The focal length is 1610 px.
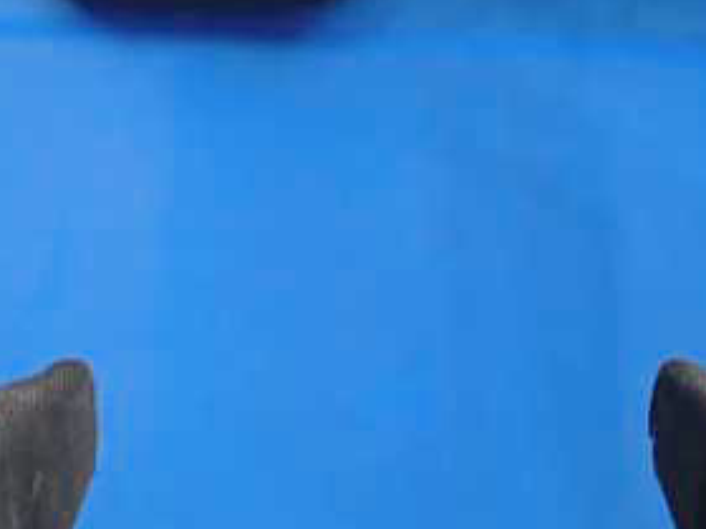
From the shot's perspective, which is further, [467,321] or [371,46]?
[371,46]

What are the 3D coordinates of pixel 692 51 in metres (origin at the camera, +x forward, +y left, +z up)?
(0.641, -0.134, 0.084)

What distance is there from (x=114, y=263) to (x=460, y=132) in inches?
5.55

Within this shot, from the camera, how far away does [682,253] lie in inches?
22.39

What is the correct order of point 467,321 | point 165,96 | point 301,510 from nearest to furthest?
point 301,510
point 467,321
point 165,96

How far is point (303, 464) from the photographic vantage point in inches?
19.49

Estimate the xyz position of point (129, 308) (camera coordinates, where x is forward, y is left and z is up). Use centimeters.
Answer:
(52.9, 7.4, -1.5)

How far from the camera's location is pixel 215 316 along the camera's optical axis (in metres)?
0.531

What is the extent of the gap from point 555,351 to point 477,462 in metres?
0.054

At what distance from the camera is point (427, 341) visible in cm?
53.2

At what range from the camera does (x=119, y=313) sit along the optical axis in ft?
1.732

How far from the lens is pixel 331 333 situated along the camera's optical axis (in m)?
0.530

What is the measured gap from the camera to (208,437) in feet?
1.636

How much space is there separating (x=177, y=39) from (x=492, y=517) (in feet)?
0.768

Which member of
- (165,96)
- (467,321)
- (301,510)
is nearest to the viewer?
(301,510)

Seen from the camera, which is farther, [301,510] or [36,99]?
[36,99]

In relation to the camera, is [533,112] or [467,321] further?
[533,112]

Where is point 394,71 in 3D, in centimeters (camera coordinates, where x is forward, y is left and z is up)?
(61.7, -1.6, 7.4)

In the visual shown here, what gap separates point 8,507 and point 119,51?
48.3 centimetres

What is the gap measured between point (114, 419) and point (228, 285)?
0.066 meters

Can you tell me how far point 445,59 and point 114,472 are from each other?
0.225 meters

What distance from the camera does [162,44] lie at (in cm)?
61.4

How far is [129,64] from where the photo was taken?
60.5cm
